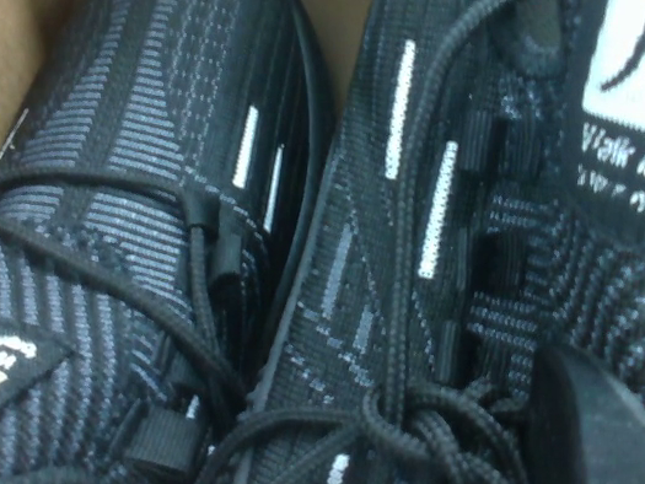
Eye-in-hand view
Tell me if point (114, 85) is nearer to the camera than 8.2 centimetres. Reply YES or NO.
NO

What's the depth to point (64, 156)? (in cm) A rough figure will do. Spell it out.
eighteen centimetres

From point (114, 85), how far is point (145, 324)? (in cm) A rough figure will do. Spell it out.
seven centimetres

Based on this photo, what's the distance between point (542, 372) and point (16, 87)? (in cm) A rough figure will do. Spell it out.
nineteen centimetres

Which has the lower depth value, point (542, 372) or point (16, 87)?
point (542, 372)

Compute the depth of point (100, 258) in camera coordinates. (in cm) A rough figure will do. Spell it out.
sixteen centimetres

